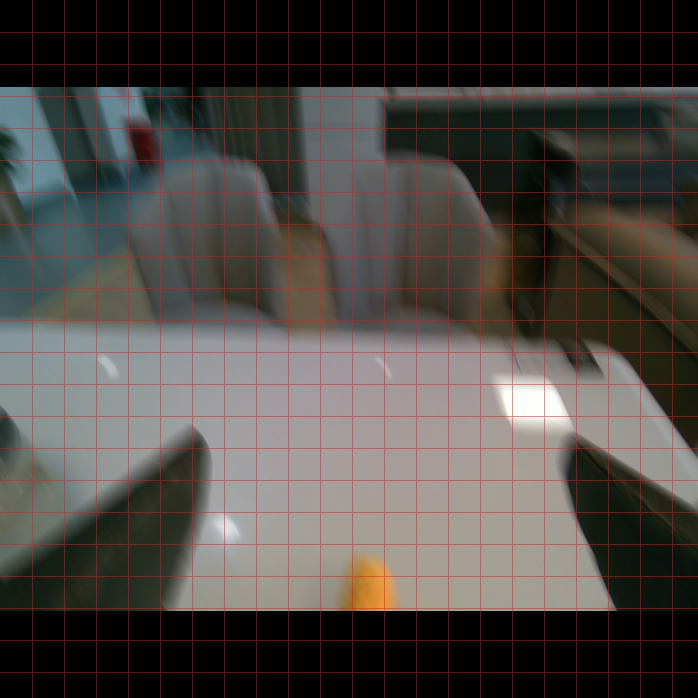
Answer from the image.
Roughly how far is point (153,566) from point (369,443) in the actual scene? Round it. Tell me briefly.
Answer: I'd say 51 centimeters.
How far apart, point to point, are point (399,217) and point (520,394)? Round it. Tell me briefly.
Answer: Best guess: 70 centimeters.
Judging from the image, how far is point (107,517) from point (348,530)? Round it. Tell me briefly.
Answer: 43 centimeters or so.
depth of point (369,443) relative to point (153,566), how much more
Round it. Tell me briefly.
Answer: My estimate is 50 centimeters.
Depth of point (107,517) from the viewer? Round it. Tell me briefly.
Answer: It's roughly 7 centimeters from the lens.
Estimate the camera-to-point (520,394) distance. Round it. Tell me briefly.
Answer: About 66 centimeters from the camera.
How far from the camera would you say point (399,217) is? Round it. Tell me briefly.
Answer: 120 centimeters, roughly.
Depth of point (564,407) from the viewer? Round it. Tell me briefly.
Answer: Approximately 64 centimeters.
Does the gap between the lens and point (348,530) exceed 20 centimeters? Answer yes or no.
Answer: yes
